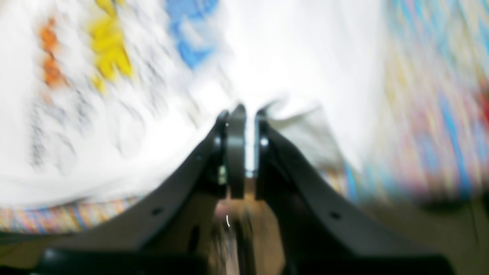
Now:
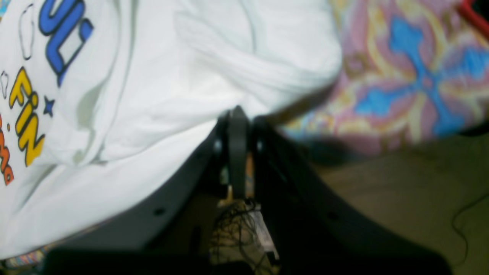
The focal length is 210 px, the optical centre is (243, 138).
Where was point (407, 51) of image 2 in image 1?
[451, 139]
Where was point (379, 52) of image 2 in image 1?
[435, 134]
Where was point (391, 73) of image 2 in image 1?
[439, 148]
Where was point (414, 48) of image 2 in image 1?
[454, 138]
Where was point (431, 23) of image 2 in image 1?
[466, 128]
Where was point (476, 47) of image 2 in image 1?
[487, 148]
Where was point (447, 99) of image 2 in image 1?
[468, 171]
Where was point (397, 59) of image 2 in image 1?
[444, 141]
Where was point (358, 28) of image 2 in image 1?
[425, 117]
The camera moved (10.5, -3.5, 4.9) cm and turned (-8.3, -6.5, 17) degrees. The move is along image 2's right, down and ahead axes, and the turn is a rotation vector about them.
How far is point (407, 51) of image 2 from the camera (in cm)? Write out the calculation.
In image 1: (451, 139)
Lens distortion: small
Without the rotation = (451, 139) rotated by (8.3, 6.5, -17) degrees = (497, 31)
Shift in x = 497 - 407 = 90 px
Pixels from centre = 497 - 243 = 254 px
Depth = (focal length * move right - pixels from centre * move ahead) / shift = (210 * 10.5 - 254 * 4.9) / 90 = (2205 - 1244.6) / 90 = 960.4 / 90 = 10.7 cm
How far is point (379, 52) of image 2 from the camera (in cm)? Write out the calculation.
In image 1: (435, 134)
Lens distortion: small
Without the rotation = (435, 134) rotated by (8.3, 6.5, -17) degrees = (476, 32)
Shift in x = 476 - 379 = 97 px
Pixels from centre = 476 - 243 = 233 px
Depth = (focal length * move right - pixels from centre * move ahead) / shift = (210 * 10.5 - 233 * 4.9) / 97 = (2205 - 1141.7) / 97 = 1063.3 / 97 = 11.0 cm
